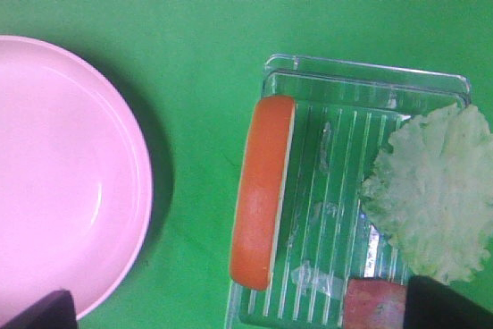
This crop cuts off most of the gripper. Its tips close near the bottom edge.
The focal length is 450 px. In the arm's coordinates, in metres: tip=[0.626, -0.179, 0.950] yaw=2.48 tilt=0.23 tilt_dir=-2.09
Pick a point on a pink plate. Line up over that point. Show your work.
Pink plate: pixel (50, 182)
Spot straight below the gripper: (236, 244)
Gap right in the picture ≈ -0.138 m
Gap up in the picture ≈ 0.013 m
Picture right, in the arm's axes = (cos(yaw), sin(yaw)) = (cos(2.48), sin(2.48)) = (-0.789, 0.614)
Picture up, in the arm's axes = (-sin(yaw), cos(yaw)) = (-0.614, -0.789)
Move = gap right * picture right + gap up * picture up = -0.138 * (-0.789, 0.614) + 0.013 * (-0.614, -0.789) = (0.101, -0.095) m
New position = tip + move = (0.626, -0.179) + (0.101, -0.095) = (0.727, -0.274) m
Distance to move = sqrt(0.101^2 + (-0.095)^2) = 0.139 m
Lined up before moving (within 0.02 m)? 0.139 >= 0.02, so no
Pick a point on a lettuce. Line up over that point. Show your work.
Lettuce: pixel (435, 194)
Spot straight below the gripper: (236, 244)
Gap right in the picture ≈ 0.128 m
Gap up in the picture ≈ 0.012 m
Picture right, in the arm's axes = (cos(yaw), sin(yaw)) = (cos(2.48), sin(2.48)) = (-0.789, 0.614)
Picture up, in the arm's axes = (-sin(yaw), cos(yaw)) = (-0.614, -0.789)
Move = gap right * picture right + gap up * picture up = 0.128 * (-0.789, 0.614) + 0.012 * (-0.614, -0.789) = (-0.108, 0.069) m
New position = tip + move = (0.626, -0.179) + (-0.108, 0.069) = (0.518, -0.110) m
Distance to move = sqrt((-0.108)^2 + 0.069^2) = 0.128 m
Lined up before moving (within 0.02 m)? 0.128 >= 0.02, so no
